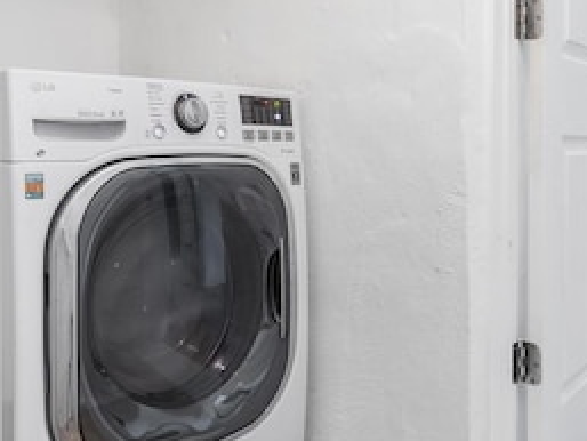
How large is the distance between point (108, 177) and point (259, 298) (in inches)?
17.1

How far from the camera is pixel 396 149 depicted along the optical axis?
53.2 inches

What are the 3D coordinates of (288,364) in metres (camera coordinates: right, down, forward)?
(-0.01, 0.30, 1.44)

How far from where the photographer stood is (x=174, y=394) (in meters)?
1.27

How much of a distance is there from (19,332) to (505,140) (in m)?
0.90

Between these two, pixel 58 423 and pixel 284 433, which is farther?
pixel 284 433

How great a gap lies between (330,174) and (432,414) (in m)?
0.54

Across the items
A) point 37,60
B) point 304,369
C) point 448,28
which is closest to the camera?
point 448,28

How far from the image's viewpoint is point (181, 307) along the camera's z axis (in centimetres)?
128

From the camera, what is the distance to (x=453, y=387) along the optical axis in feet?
4.29

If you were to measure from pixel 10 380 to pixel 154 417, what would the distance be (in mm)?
270

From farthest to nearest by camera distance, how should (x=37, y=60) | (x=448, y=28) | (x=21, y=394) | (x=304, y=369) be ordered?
(x=37, y=60), (x=304, y=369), (x=448, y=28), (x=21, y=394)

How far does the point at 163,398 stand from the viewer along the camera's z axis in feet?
4.10

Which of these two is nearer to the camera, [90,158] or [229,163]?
[90,158]

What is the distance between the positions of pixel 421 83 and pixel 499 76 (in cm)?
15

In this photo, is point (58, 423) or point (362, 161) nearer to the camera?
point (58, 423)

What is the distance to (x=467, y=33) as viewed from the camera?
1211 mm

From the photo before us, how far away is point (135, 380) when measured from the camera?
1210mm

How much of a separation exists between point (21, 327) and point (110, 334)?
0.17m

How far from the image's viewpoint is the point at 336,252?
4.84 ft

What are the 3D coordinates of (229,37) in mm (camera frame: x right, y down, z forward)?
(-162, -473, 1671)

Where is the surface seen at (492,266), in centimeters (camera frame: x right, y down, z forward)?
(38, 8, 127)

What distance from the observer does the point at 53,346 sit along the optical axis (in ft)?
3.49
